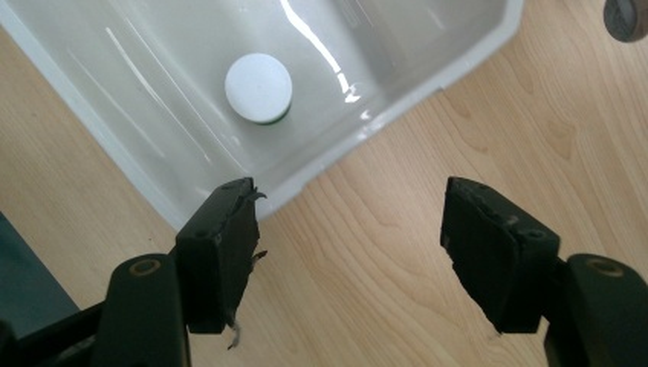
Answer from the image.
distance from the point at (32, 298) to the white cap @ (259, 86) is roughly 253 mm
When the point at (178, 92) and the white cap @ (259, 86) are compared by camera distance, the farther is the point at (178, 92).
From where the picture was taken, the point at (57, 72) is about 126 mm away.
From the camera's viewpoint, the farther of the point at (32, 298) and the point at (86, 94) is the point at (32, 298).
